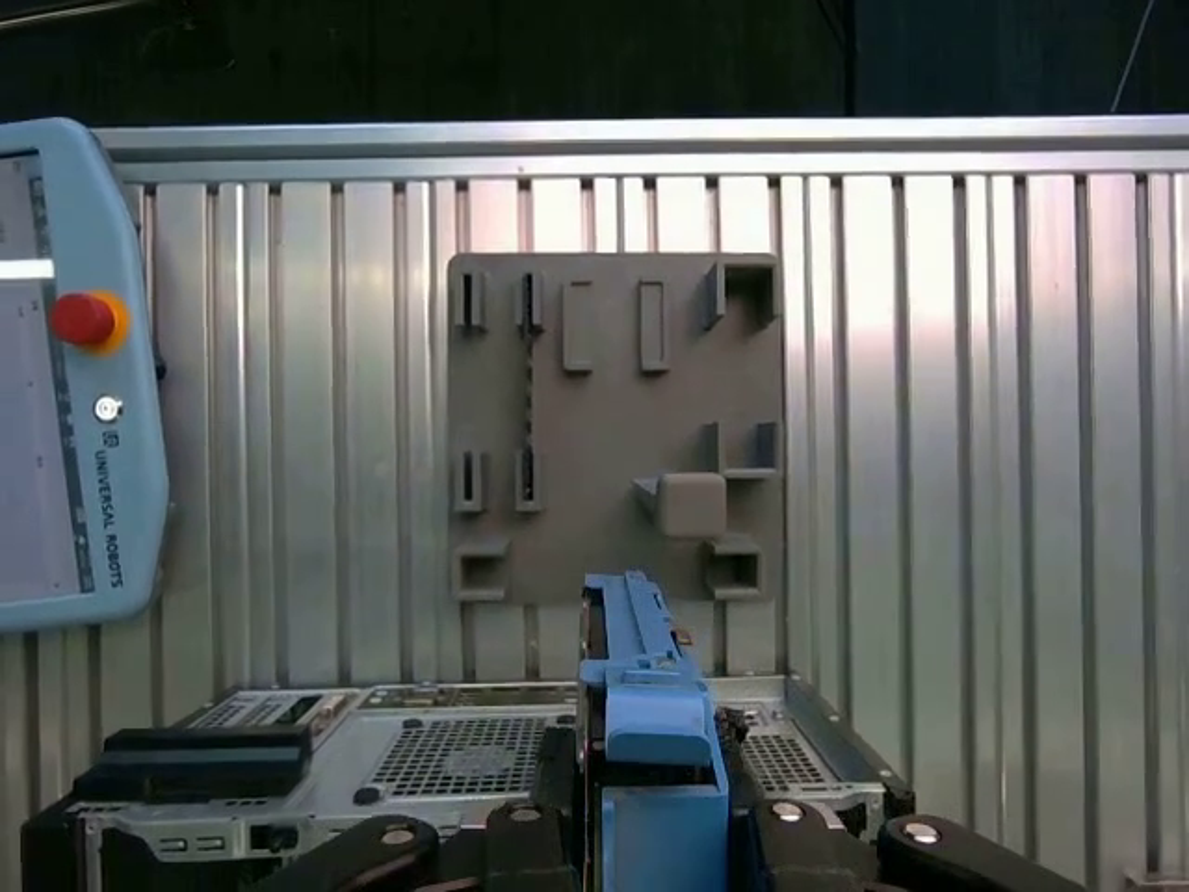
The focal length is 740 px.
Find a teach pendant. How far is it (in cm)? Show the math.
Position in the image: (65, 374)
Endpoints: (84, 127), (84, 623)
Span in the image = 623 - 127 = 496 px
True span ~ 28.7 cm
Distance = focal length * true span / span in the image = 740 * 28.7 / 496 = 42.8 cm
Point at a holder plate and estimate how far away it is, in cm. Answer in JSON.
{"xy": [612, 420], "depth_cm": 45.3}
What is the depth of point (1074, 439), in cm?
46.6
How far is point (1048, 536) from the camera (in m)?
0.466
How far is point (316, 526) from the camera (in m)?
0.461
